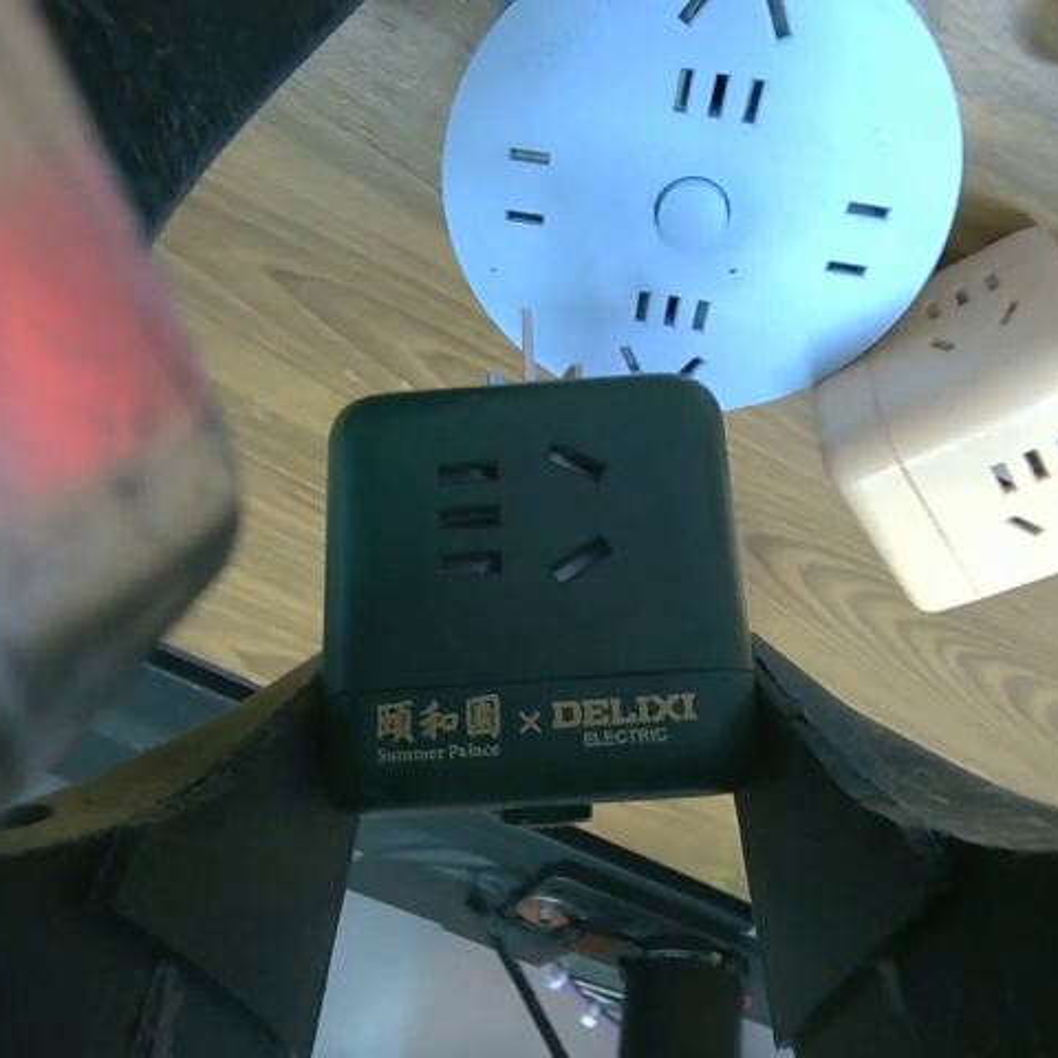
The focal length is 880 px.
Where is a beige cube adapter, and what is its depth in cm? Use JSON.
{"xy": [995, 457], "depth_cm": 17.0}
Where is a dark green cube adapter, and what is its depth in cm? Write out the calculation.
Location: (538, 644)
Edge pixels: (517, 387), (546, 803)
Apparent size = √((546 − 517)² + (803 − 387)²) = 417 px
Real size ≈ 5.5 cm
Depth = focal length × real size ÷ apparent size = 880 × 5.5 ÷ 417 = 11.6 cm
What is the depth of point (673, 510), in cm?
11.5
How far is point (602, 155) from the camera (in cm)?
16.4
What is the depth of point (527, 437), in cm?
11.7
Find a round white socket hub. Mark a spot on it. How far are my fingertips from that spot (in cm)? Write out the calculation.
Where the fingertips would meet: at (548, 648), depth ≈ 14.9 cm
Round white socket hub: at (710, 188), depth ≈ 16.6 cm
Ahead = object depth − fingertip depth = 16.6 − 14.9 = 1.7 cm
Right of the fingertips ≈ 3.0 cm
Down from the fingertips ≈ -8.6 cm
Distance = √(ahead² + right² + down²) = √(1.7² + 3.0² + (-8.6)²) = 9.3 cm
